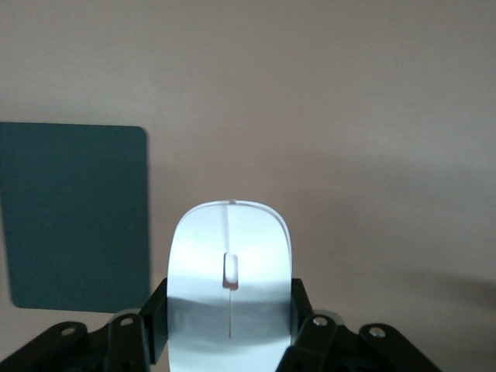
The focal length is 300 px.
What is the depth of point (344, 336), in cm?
11.2
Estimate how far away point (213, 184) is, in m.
0.31
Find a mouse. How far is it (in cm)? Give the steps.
Pixel: (229, 271)
Edges: (167, 285), (290, 285)
Apparent size = 290 - 167 = 123 px
True size ≈ 5.5 cm
Depth = focal length · true size / apparent size = 300 · 5.5 / 123 = 13.4 cm
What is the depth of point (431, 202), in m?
0.30
